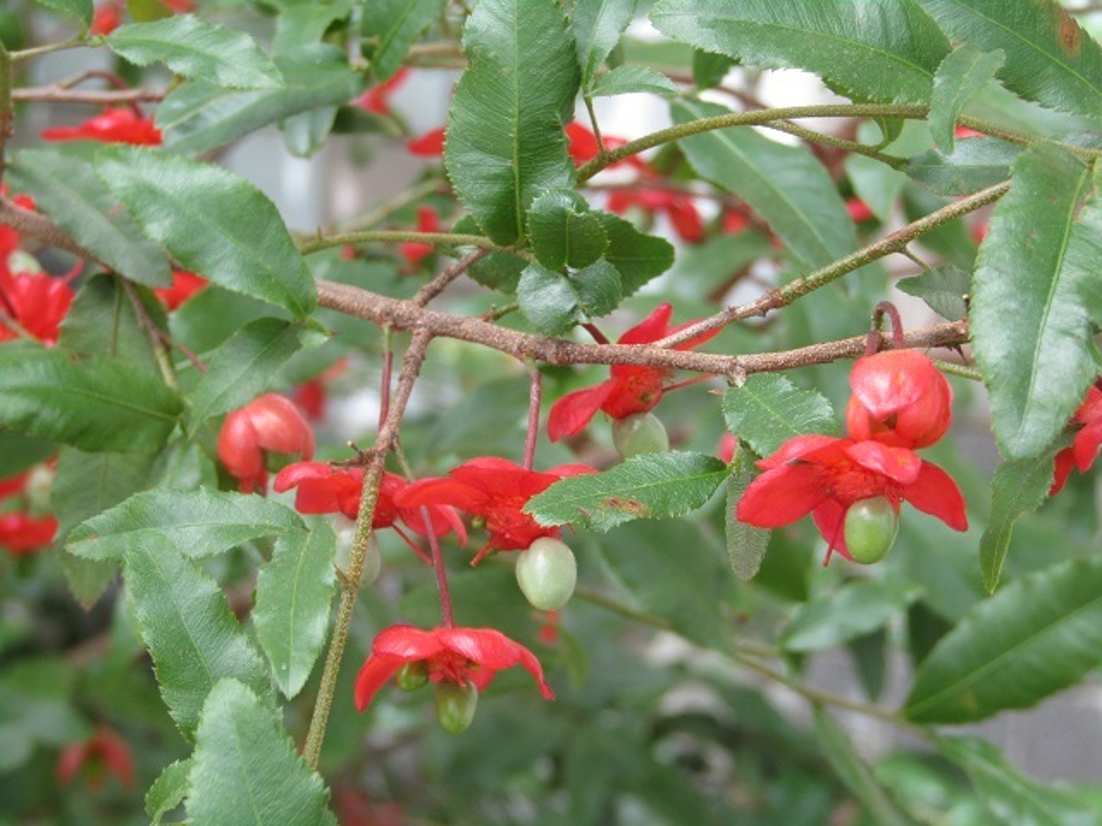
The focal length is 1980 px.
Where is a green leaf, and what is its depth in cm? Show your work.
Position in the image: (1037, 303)
Endpoints: (1027, 455), (1040, 145)
Size in the image = sqrt((1040 - 1027)**2 + (455 - 145)**2) = 310 px
True size ~ 3.0 cm
Distance = focal length * true size / size in the image = 1980 * 3.0 / 310 = 19.2 cm
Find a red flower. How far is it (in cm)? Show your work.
Position in the image: (844, 486)
Endpoints: (746, 489), (954, 484)
Size in the image = sqrt((954 - 746)**2 + (489 - 484)**2) = 208 px
True size ~ 2.2 cm
Distance = focal length * true size / size in the image = 1980 * 2.2 / 208 = 20.9 cm
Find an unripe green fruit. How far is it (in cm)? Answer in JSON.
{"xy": [546, 573], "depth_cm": 22.5}
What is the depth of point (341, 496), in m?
0.232
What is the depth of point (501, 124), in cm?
22.8
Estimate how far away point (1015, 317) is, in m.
0.191
